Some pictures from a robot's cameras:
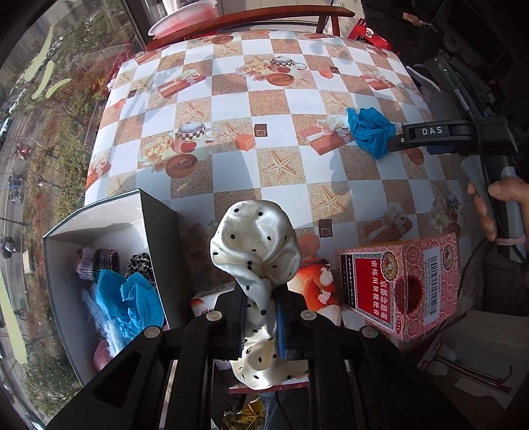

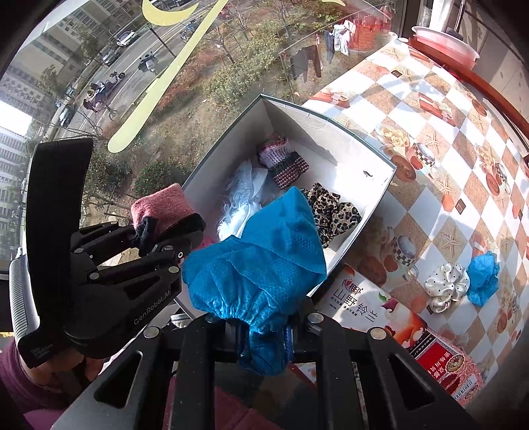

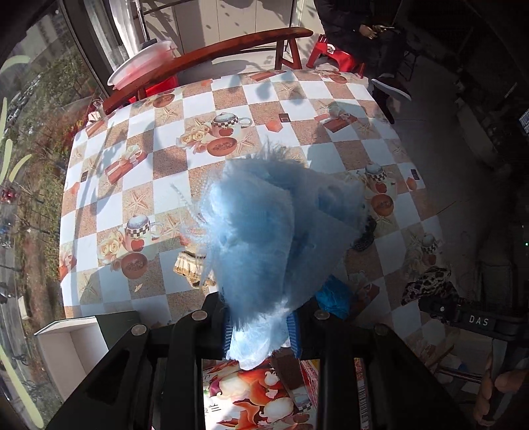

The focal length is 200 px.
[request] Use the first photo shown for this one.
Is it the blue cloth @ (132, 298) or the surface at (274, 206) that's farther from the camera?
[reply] the blue cloth @ (132, 298)
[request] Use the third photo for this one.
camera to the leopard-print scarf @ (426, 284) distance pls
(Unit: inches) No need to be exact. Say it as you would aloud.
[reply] six inches
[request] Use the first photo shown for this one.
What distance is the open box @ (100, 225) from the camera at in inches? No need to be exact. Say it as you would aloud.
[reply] nine inches
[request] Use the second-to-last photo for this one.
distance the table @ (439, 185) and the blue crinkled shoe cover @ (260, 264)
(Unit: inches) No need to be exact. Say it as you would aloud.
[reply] fourteen inches
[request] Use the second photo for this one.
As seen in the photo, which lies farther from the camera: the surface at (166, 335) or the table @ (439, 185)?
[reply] the table @ (439, 185)
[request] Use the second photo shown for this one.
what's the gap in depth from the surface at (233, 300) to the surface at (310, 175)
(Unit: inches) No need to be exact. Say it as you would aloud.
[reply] nine inches
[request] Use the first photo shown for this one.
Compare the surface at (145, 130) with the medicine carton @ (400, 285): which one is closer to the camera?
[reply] the medicine carton @ (400, 285)
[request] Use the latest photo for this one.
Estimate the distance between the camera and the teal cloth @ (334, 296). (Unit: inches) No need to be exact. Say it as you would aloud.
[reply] eight inches
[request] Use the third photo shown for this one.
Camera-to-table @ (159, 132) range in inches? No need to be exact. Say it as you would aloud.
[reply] thirteen inches
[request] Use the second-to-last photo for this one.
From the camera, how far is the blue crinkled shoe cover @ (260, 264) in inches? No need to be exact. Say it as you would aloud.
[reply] three inches
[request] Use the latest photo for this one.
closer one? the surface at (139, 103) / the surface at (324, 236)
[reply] the surface at (324, 236)
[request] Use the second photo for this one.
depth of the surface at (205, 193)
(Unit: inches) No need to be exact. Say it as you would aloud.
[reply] twelve inches
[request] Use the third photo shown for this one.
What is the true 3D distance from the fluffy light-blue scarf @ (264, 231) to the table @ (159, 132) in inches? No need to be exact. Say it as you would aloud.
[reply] fifteen inches
